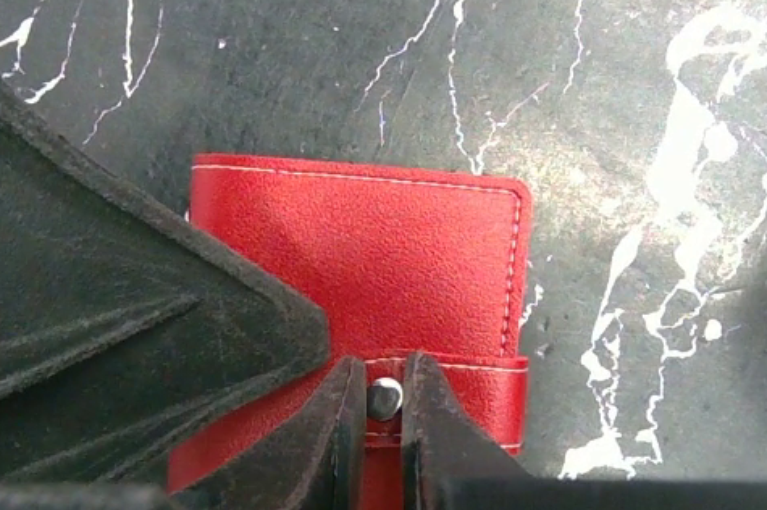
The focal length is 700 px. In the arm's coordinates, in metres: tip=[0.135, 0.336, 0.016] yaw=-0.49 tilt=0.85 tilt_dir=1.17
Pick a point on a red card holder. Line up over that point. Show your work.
Red card holder: pixel (396, 242)
Where the gripper would land: (393, 362)
Error right in the image ≈ 0.003 m
Error up in the image ≈ 0.029 m
Image right, in the arm's axes = (cos(yaw), sin(yaw)) = (cos(-0.49), sin(-0.49)) = (0.882, -0.471)
Image up, in the arm's axes = (-sin(yaw), cos(yaw)) = (0.471, 0.882)
Move = error right × image right + error up × image up = 0.003 × (0.882, -0.471) + 0.029 × (0.471, 0.882) = (0.016, 0.024) m
New position = tip + move = (0.135, 0.336) + (0.016, 0.024) = (0.151, 0.360) m
Length of the move = √(0.016² + 0.024²) = 0.029 m
Lined up already (within 0.02 m)? 0.029 ≥ 0.02, so no
